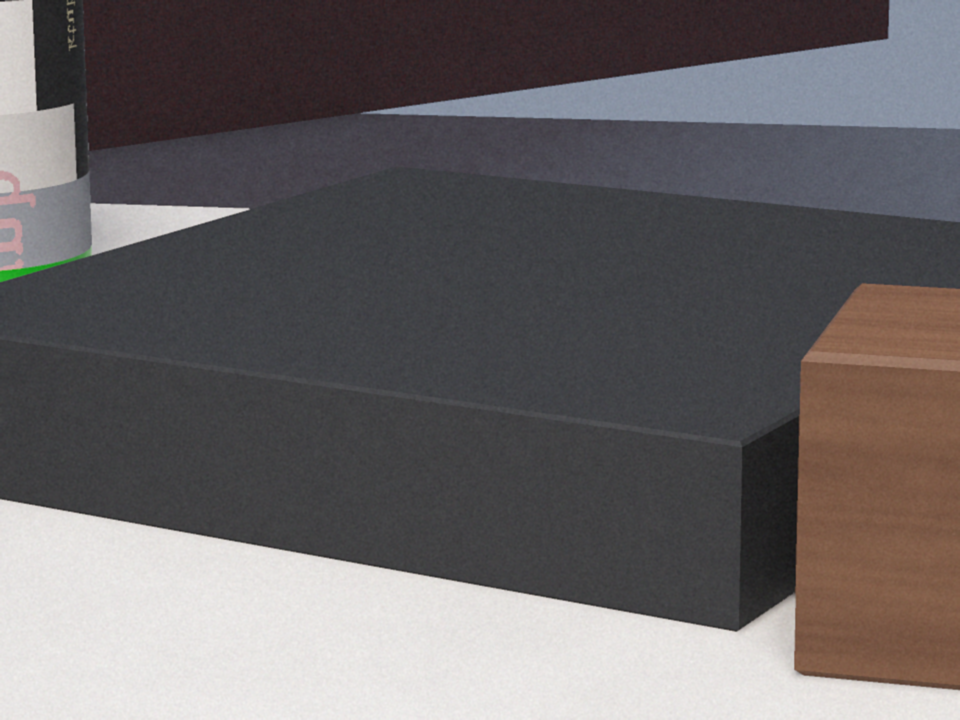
Prompt: distance camera the spot at 492,629
Use a full sentence.
Response: The distance between the camera and the spot at 492,629 comes out to 20.6 inches.

Prompt: How far off is the spot at 225,99 from whoever took this picture? Use a full sentence.
Response: In camera coordinates, the spot at 225,99 has a depth of 203.4 inches.

Prompt: I'd like the distance from the camera to the spot at 5,277. Use a full sentence.
Response: Judging by eye, the spot at 5,277 is 29.8 inches from the camera.

Prompt: The spot at 859,639 and the spot at 793,362: which is further from the camera? Use a full sentence.
Response: Of the spot at 859,639 and the spot at 793,362, the more distant from the viewpoint is the spot at 793,362.

Prompt: I'd like the distance from the camera to the spot at 603,491. Use a full sentence.
Response: Measured from the camera, the spot at 603,491 is 20.8 inches away.

Prompt: Estimate the camera's range to the spot at 435,502. Use a full sentence.
Response: Looking through the camera, the spot at 435,502 is about 21.5 inches away.

